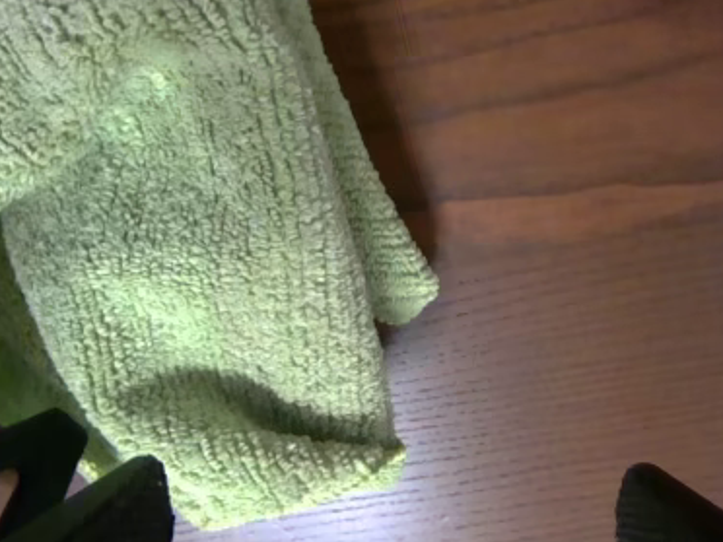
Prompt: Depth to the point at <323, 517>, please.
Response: 0.242 metres or so.

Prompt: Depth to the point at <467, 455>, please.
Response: 0.231 metres or so.

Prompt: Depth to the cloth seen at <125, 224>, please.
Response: 0.145 metres or so.

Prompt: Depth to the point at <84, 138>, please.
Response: 0.137 metres or so.

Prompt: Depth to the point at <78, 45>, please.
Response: 0.125 metres or so.

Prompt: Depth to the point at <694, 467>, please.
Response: 0.231 metres or so.

